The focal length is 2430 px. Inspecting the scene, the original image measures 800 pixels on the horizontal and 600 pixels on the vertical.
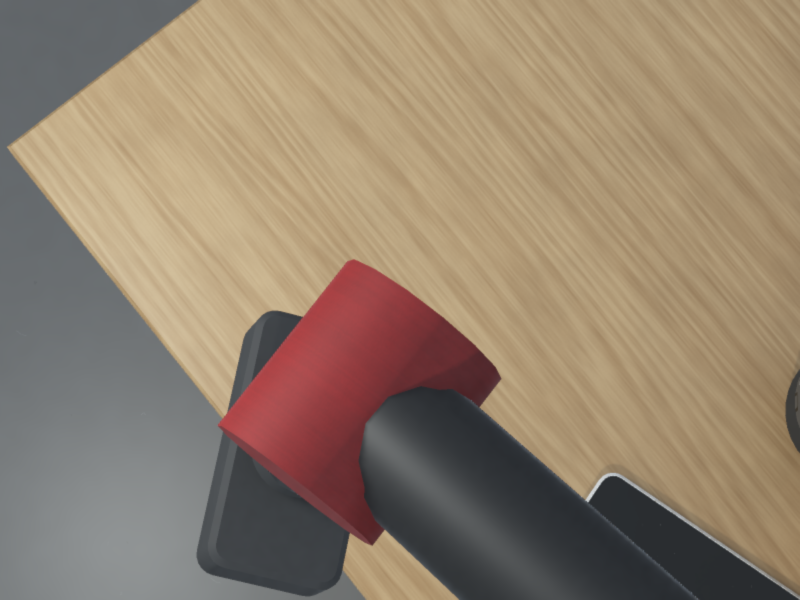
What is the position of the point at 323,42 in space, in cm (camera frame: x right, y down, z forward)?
(-4.9, -16.6, 157.0)

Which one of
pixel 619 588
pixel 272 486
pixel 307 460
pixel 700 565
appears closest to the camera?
pixel 619 588

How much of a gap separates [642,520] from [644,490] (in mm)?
21

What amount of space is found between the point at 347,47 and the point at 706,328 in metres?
0.29

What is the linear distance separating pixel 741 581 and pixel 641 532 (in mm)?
68

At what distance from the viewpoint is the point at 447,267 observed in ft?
5.06

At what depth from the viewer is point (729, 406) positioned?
5.008ft

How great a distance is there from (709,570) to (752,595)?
30 millimetres

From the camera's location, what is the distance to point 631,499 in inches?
59.37

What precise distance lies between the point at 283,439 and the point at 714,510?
66.5cm

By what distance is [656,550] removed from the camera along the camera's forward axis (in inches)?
59.14

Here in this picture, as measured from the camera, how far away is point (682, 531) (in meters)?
1.50

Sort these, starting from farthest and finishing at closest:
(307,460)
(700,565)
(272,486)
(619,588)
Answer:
(700,565), (272,486), (307,460), (619,588)

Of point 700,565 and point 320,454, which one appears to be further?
point 700,565

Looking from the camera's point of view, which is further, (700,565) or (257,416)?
(700,565)

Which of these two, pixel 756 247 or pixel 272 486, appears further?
pixel 756 247

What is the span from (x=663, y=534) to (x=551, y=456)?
8.5cm

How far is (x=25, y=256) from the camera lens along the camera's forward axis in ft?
7.19

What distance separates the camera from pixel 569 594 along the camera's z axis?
84.5 cm

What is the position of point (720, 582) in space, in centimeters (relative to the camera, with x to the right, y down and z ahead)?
(19.8, 17.4, 149.9)

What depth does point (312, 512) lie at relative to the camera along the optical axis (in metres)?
1.04

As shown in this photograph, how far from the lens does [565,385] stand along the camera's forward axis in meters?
1.53

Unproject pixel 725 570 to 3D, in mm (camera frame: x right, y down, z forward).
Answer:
(201, 167, 1500)
